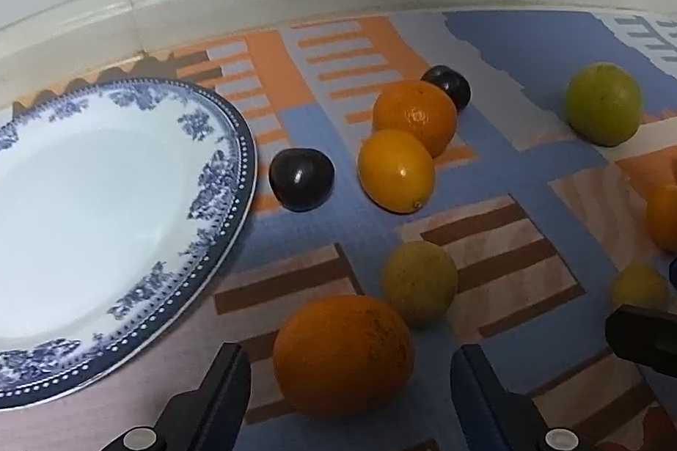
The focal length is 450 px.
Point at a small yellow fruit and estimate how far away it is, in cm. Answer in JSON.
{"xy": [418, 278], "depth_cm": 14.8}
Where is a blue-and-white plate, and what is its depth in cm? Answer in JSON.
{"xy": [75, 232], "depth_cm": 18.5}
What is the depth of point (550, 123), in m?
0.246
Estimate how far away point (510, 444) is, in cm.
7.4
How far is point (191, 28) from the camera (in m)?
0.308
